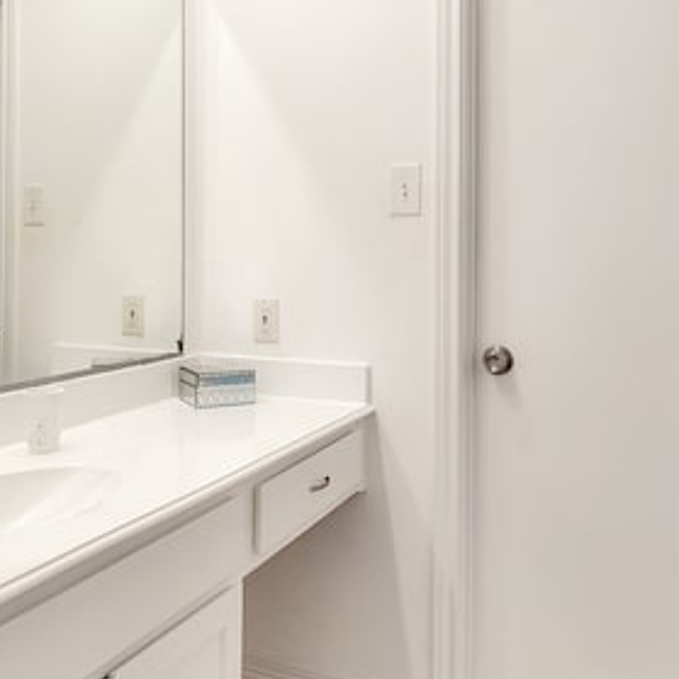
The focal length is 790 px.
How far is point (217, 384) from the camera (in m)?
1.877
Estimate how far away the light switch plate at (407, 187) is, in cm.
182.1
